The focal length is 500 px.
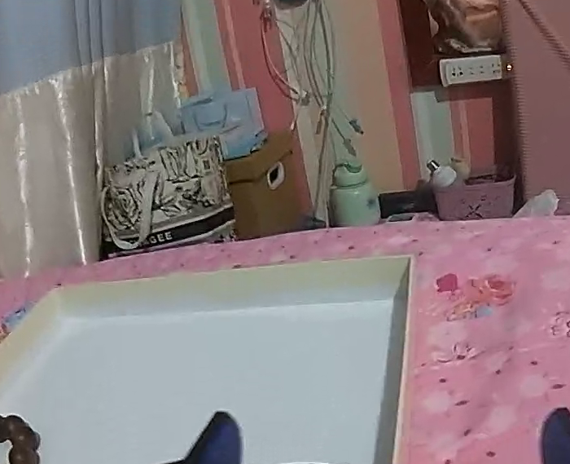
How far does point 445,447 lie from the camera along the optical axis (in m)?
0.22

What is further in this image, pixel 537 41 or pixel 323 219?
pixel 323 219

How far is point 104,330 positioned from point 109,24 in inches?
28.43

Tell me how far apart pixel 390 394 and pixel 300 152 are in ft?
3.43

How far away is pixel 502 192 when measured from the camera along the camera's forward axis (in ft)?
3.47

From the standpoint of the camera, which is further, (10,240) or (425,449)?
(10,240)

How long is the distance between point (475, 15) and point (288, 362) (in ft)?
3.35

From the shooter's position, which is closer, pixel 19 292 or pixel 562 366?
pixel 562 366

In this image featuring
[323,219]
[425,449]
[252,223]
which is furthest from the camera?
[323,219]

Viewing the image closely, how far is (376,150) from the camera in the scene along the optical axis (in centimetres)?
121.0

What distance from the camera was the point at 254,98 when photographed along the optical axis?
4.009 ft

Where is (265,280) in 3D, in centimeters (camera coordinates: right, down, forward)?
(-1.5, 3.5, 36.5)

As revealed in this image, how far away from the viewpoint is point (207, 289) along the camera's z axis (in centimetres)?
38.1

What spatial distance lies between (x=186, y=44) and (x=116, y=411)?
110.8 cm

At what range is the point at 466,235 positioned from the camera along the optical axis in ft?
1.26

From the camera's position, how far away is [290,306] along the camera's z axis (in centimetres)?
36.5

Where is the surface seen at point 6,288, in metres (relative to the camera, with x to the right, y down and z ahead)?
(-0.359, 0.060, 0.565)

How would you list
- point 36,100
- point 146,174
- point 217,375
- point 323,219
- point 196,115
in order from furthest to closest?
point 323,219 → point 196,115 → point 146,174 → point 36,100 → point 217,375

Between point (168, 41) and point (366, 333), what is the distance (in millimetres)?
1105

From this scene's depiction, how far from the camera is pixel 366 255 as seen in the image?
0.39 meters

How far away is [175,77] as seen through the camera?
1.25 m

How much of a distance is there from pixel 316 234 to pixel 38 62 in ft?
1.86

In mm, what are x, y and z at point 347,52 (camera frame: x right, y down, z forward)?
(133, -427, 1134)
